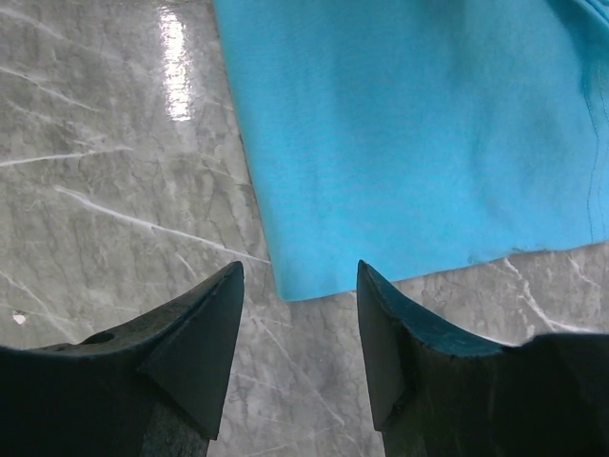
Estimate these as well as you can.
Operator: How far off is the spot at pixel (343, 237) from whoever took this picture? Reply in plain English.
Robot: Approximately 8.5 inches.
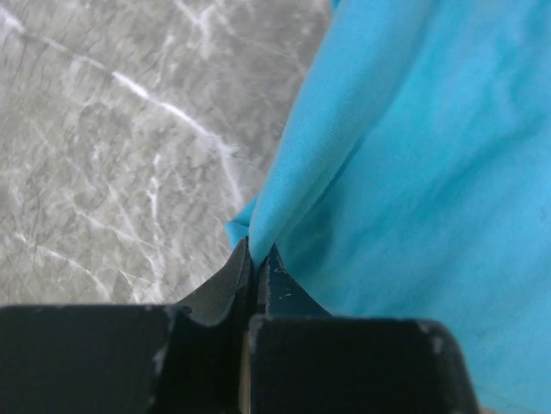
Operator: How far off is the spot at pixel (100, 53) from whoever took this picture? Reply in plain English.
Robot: Approximately 9.0 inches.
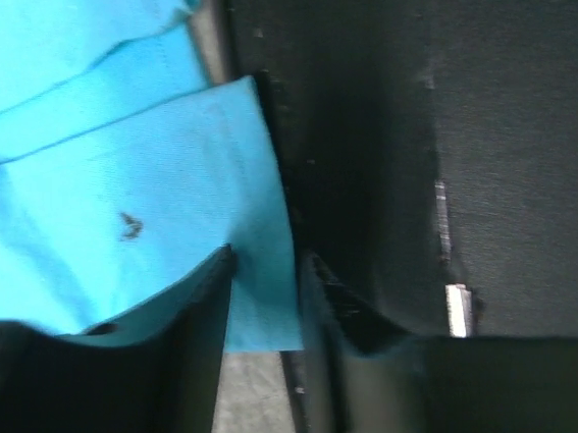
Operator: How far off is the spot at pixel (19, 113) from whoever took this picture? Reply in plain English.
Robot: Approximately 6.5 inches.
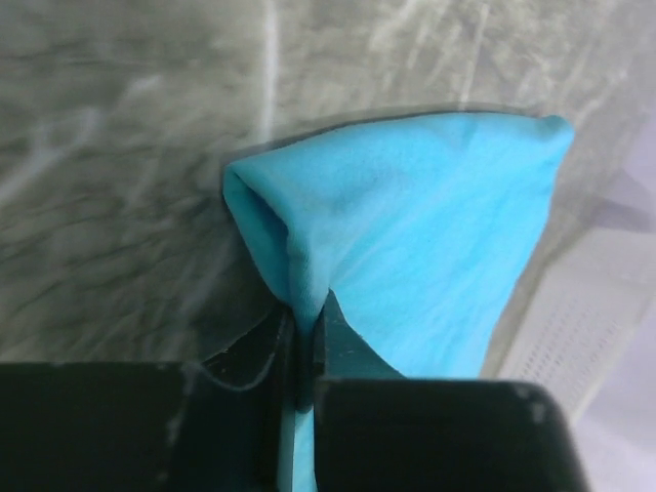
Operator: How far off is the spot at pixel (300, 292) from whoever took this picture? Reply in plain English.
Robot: Approximately 4.7 inches.
